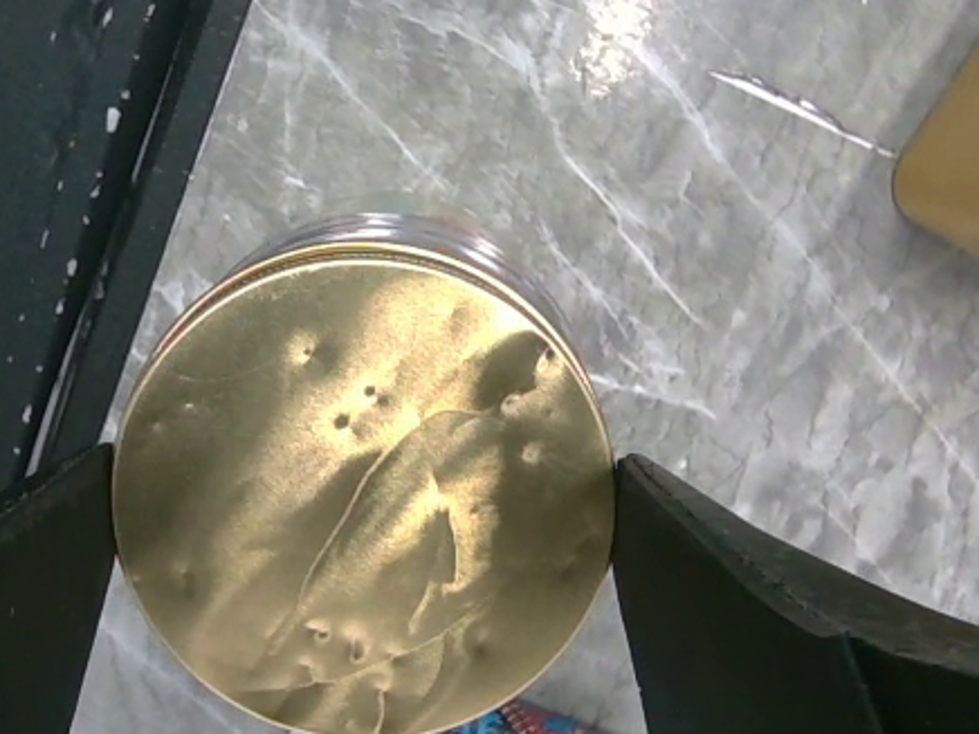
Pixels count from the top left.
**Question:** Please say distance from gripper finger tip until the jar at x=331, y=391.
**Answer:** About 0.024 metres straight-line.

